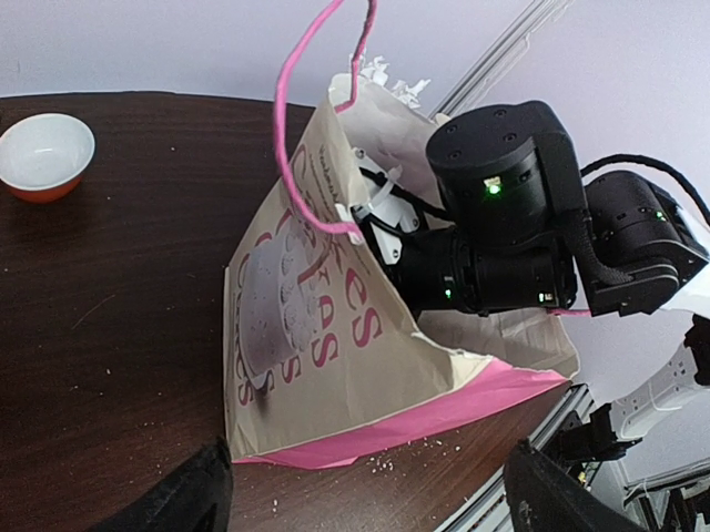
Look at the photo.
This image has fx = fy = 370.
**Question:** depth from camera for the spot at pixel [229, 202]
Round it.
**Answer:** 44 centimetres

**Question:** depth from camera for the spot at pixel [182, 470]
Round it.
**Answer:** 7 centimetres

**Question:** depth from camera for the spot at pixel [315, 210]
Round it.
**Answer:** 21 centimetres

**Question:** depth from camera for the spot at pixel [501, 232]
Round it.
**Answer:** 17 centimetres

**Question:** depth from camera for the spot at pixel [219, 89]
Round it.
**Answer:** 54 centimetres

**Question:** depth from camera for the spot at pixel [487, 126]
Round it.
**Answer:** 17 centimetres

